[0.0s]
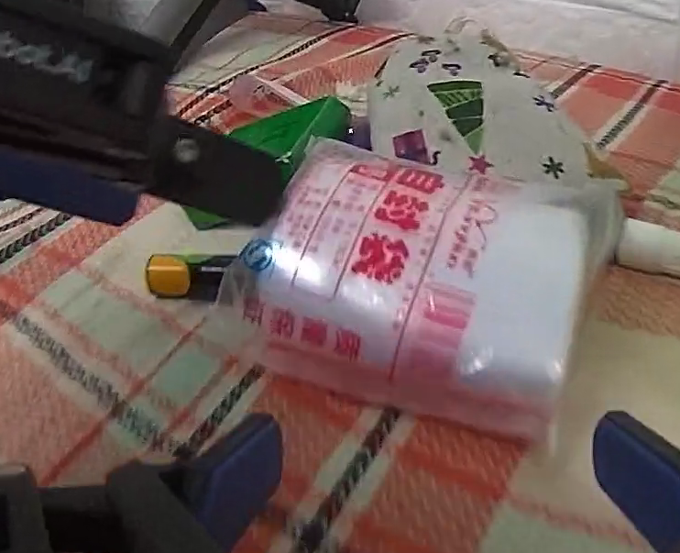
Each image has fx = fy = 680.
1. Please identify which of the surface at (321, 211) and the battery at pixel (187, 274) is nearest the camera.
the surface at (321, 211)
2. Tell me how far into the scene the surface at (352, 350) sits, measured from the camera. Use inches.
7.6 inches
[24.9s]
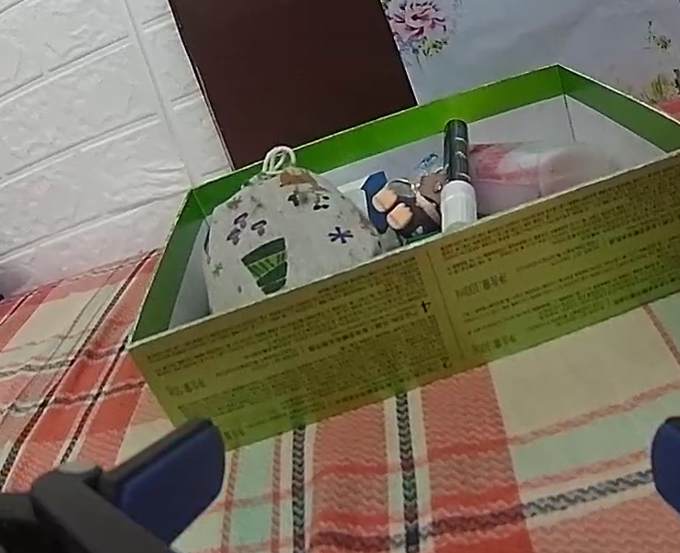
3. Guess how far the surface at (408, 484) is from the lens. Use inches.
9.9 inches
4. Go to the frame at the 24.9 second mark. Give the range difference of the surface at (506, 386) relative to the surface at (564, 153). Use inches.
-2.8 inches
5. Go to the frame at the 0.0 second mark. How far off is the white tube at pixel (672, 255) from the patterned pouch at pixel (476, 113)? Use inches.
3.8 inches
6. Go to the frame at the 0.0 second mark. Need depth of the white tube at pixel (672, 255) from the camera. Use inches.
8.8 inches
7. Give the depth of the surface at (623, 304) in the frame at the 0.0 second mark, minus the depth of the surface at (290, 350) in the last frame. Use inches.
-2.5 inches
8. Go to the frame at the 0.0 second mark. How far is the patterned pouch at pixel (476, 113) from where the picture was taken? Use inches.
10.3 inches
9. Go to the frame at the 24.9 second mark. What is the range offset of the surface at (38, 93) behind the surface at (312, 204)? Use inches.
9.7 inches
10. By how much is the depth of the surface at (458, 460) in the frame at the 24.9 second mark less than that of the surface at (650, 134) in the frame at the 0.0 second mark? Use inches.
3.2 inches
